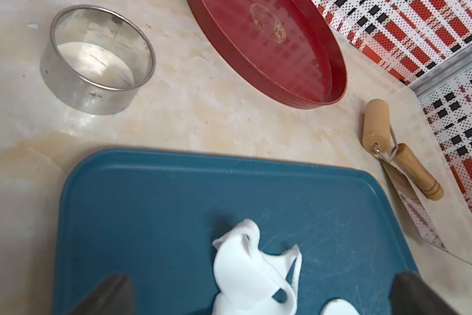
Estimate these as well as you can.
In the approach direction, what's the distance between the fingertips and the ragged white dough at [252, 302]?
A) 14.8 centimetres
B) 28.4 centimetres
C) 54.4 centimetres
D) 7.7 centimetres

D

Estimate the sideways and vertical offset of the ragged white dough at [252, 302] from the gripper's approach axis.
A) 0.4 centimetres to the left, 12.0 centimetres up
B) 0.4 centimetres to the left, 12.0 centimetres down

B

